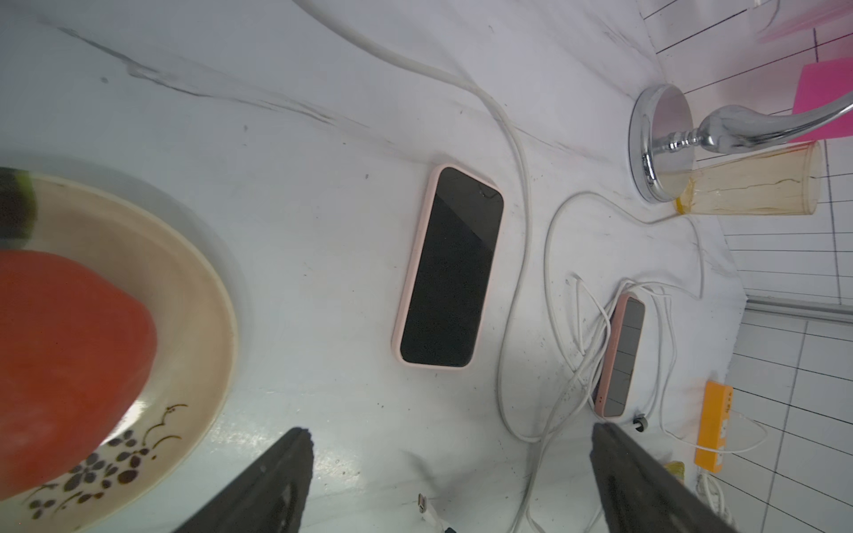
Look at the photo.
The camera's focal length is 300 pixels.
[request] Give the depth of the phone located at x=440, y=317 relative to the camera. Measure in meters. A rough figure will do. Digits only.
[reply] 0.24
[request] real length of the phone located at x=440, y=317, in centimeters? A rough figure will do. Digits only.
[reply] 15
